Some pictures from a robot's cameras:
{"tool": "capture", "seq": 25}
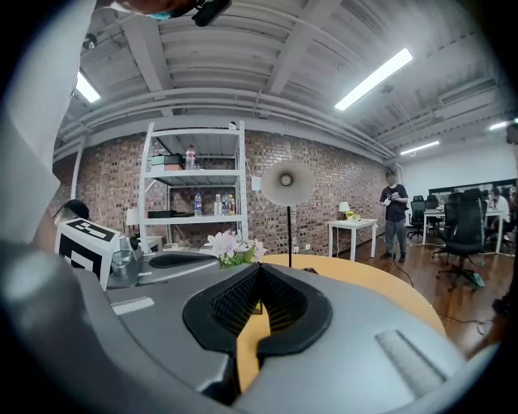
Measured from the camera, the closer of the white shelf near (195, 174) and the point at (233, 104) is the white shelf near (195, 174).
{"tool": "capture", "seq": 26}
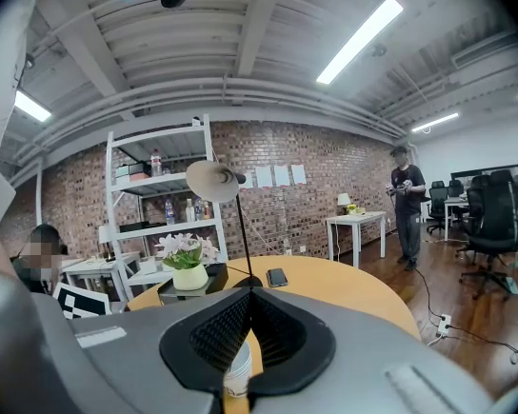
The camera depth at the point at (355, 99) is 7 feet.
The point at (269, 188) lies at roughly 6 feet from the camera.
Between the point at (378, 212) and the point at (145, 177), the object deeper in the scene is the point at (378, 212).
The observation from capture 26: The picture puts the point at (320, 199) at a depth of 7 feet.
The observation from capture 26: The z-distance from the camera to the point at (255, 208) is 6 feet.
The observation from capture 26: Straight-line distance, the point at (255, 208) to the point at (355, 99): 9 feet.
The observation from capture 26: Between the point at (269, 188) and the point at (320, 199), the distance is 3 feet.
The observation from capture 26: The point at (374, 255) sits 6 feet from the camera.
